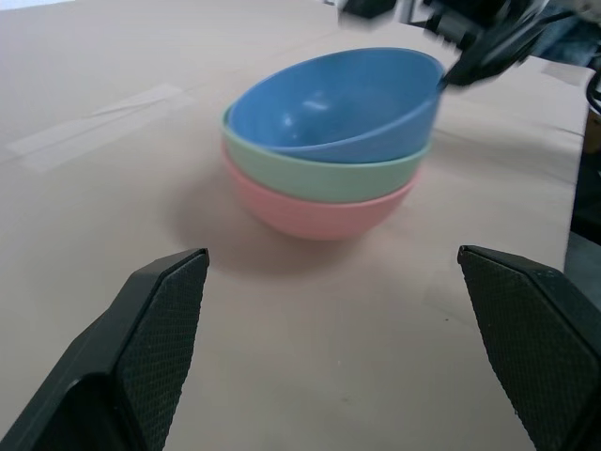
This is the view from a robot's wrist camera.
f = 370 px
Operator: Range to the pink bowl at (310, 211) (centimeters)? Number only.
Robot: 20.2
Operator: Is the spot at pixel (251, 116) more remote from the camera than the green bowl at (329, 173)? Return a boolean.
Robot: True
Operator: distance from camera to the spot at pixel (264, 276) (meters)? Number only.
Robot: 0.217
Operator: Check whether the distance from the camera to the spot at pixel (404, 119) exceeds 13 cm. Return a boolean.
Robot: True
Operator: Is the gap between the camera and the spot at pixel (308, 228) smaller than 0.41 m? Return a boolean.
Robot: True
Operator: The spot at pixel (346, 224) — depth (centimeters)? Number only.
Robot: 21.0
